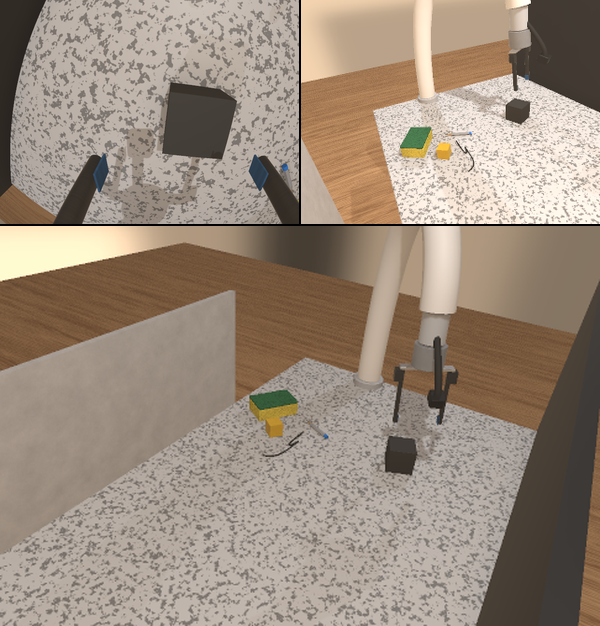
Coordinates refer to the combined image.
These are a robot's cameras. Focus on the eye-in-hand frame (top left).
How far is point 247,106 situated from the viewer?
196 mm

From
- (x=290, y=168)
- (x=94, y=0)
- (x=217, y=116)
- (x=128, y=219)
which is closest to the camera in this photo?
(x=217, y=116)

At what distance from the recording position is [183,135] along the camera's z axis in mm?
154

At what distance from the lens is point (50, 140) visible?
0.251m

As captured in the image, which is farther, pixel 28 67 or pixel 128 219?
pixel 128 219

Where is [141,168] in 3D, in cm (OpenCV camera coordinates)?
(-1.2, 8.1, 24.2)

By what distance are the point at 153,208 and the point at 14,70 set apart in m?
0.318

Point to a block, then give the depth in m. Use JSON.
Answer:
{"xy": [197, 121], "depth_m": 0.148}

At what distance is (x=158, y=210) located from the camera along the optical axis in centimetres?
26.7

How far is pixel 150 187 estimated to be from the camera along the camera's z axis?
0.826 ft

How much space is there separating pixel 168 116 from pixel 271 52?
0.158 m

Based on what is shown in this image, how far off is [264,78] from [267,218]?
0.294 meters

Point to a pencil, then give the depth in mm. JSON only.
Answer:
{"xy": [287, 176], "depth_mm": 209}

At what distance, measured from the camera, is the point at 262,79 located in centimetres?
18.3

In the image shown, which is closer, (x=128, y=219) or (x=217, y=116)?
(x=217, y=116)

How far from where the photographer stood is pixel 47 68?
21.5 cm

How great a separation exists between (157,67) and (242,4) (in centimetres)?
13.3

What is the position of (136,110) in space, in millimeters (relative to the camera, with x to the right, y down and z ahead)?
(-16, -3, 216)

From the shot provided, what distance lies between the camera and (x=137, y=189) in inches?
10.08
